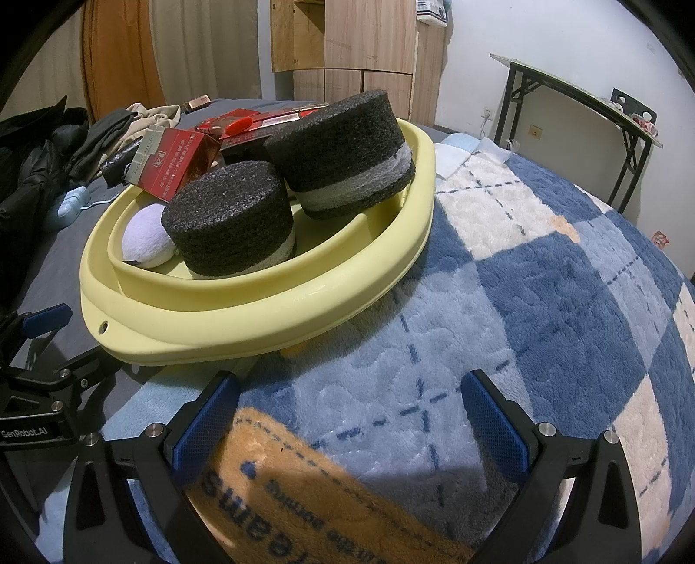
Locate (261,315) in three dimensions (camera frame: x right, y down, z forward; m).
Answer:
(-0.030, 0.005, 0.089)

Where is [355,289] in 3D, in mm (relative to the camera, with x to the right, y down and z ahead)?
(2, -4, 95)

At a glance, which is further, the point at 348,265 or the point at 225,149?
the point at 225,149

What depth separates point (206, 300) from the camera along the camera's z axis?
0.326ft

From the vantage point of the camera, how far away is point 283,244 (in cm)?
12.6

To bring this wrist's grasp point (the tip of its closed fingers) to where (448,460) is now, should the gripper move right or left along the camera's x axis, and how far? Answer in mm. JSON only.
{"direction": "right", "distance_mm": 41}

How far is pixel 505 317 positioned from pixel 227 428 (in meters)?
0.149

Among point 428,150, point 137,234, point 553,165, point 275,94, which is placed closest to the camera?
point 137,234

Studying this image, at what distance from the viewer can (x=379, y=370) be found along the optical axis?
11.8 centimetres

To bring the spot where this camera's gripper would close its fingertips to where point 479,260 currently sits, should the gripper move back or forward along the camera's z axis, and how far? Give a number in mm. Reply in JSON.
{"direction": "forward", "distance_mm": 22}

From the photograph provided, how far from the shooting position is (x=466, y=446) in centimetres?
9.7

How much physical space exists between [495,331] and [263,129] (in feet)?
0.628

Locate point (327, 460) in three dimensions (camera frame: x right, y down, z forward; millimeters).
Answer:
(-9, 65, 97)

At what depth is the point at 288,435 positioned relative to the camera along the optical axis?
101mm

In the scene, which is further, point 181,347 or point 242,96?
point 242,96

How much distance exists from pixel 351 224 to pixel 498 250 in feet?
0.340

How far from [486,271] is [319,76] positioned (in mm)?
2178

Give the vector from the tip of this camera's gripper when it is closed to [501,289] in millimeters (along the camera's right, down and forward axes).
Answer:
(87, -44, 10)

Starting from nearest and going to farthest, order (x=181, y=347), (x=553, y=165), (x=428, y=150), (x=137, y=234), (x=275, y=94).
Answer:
(x=181, y=347) → (x=137, y=234) → (x=428, y=150) → (x=553, y=165) → (x=275, y=94)

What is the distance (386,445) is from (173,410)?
3.80 inches

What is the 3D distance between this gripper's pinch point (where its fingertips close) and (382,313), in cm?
3.4

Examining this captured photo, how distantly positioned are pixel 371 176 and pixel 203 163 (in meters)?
0.119

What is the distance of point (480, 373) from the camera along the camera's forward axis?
10.5 centimetres

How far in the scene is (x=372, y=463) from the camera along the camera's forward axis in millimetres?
96

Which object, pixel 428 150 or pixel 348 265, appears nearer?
pixel 348 265

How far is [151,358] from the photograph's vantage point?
8.5 cm

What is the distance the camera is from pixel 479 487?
0.085 meters
